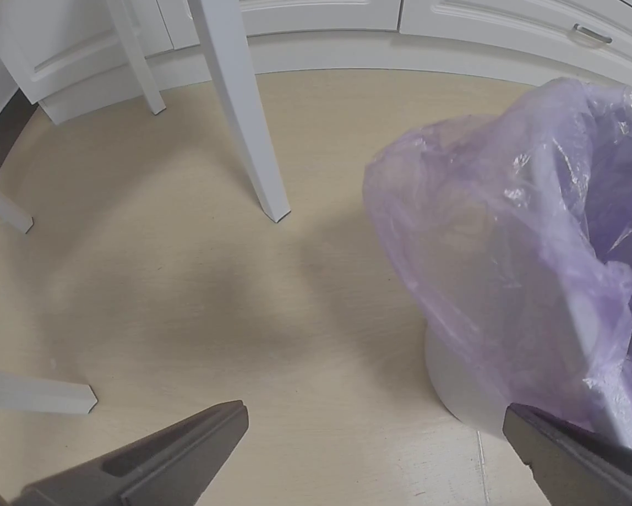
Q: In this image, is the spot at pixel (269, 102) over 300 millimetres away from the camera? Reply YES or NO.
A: YES
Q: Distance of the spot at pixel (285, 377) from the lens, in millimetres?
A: It's about 276 millimetres away.
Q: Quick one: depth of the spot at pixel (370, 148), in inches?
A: Approximately 16.0 inches.
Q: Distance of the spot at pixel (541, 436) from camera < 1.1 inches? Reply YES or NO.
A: NO
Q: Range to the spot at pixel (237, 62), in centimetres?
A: Looks like 18.3 centimetres.
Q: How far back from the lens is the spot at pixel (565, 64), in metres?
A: Roughly 0.398 metres from the viewpoint.
